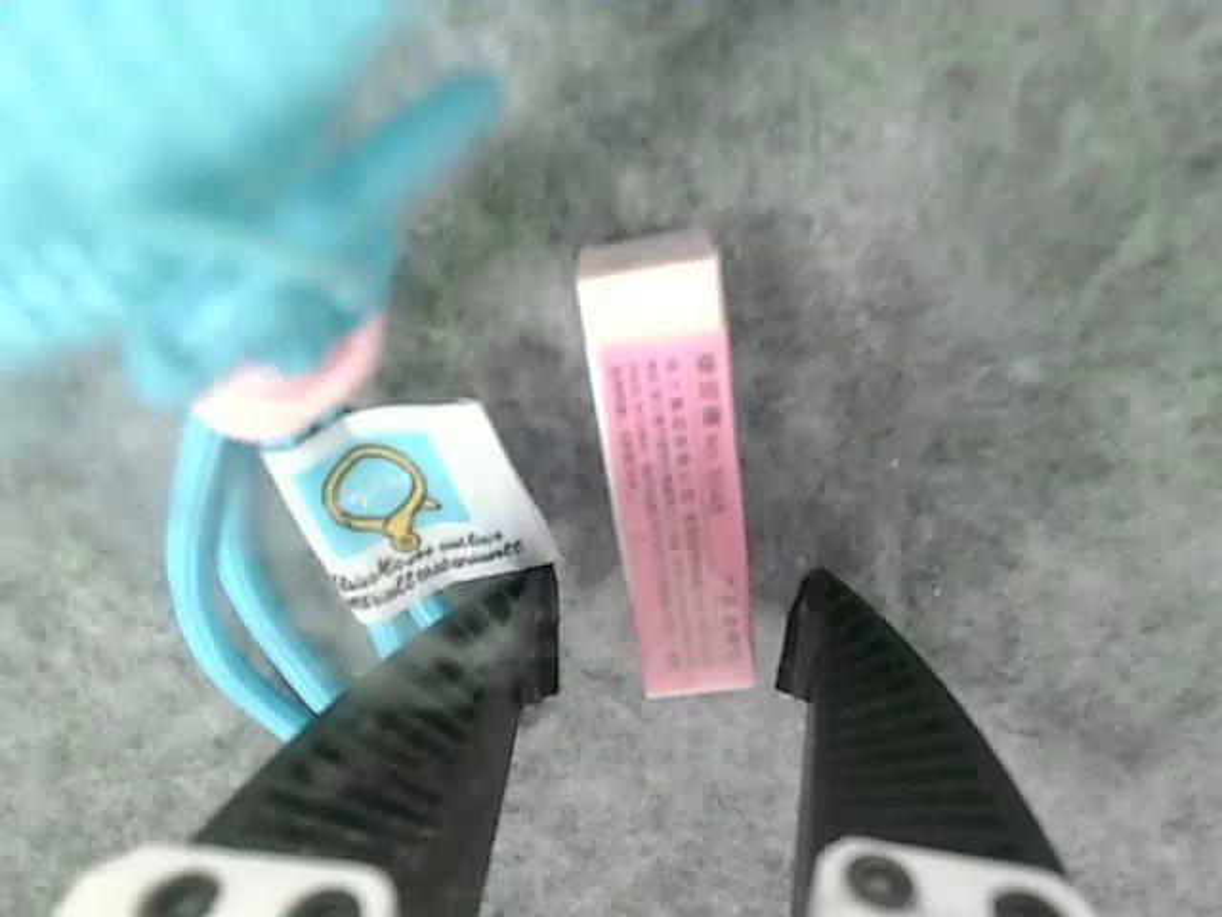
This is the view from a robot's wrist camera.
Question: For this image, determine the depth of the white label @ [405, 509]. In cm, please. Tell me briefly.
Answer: The range from the camera to the white label @ [405, 509] is 11.4 centimetres.

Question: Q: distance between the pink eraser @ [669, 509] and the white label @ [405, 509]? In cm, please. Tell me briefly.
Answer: Straight-line distance, the pink eraser @ [669, 509] to the white label @ [405, 509]: 3.5 centimetres.

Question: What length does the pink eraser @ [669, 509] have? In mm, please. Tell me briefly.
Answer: At full length, the pink eraser @ [669, 509] measures close to 63 millimetres.

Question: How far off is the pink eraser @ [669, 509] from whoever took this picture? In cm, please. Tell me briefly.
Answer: The pink eraser @ [669, 509] appears at a camera distance of 10.8 centimetres.

